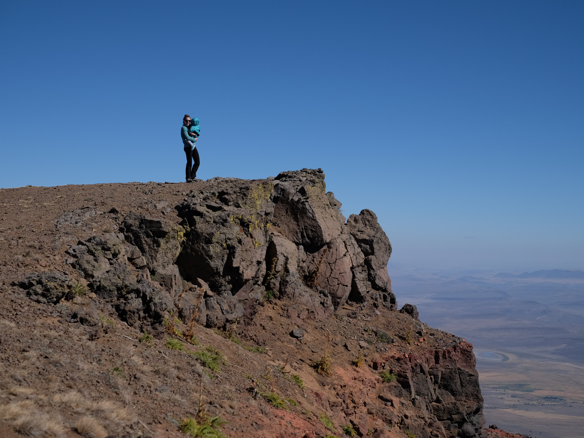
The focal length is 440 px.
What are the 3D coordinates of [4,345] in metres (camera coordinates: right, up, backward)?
(-4.61, -2.03, -7.20)

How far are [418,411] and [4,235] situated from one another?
48.0 feet

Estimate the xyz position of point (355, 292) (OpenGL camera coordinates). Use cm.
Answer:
(275, -316, -1894)

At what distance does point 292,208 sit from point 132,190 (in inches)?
239

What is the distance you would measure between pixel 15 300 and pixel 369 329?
499 inches

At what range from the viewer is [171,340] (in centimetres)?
1030

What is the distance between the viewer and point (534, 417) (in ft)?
233

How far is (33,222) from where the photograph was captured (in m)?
12.6

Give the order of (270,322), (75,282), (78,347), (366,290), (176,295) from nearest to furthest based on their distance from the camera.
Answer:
(78,347), (75,282), (176,295), (270,322), (366,290)

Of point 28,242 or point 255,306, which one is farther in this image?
point 255,306

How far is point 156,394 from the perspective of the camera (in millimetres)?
7811

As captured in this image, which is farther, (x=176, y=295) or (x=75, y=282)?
(x=176, y=295)

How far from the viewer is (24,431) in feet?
17.4

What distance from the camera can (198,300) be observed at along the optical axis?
13040mm

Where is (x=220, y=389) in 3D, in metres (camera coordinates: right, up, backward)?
(-1.47, -3.53, -9.14)

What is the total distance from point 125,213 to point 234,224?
3.33 metres

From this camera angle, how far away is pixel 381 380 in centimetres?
1586

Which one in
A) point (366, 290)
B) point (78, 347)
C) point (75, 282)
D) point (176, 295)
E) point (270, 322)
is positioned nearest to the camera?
point (78, 347)

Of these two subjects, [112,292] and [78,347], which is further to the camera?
[112,292]

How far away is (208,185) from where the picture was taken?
56.3 ft

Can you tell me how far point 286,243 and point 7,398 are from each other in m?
11.7

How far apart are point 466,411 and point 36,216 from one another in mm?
17635

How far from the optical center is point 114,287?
1062 centimetres
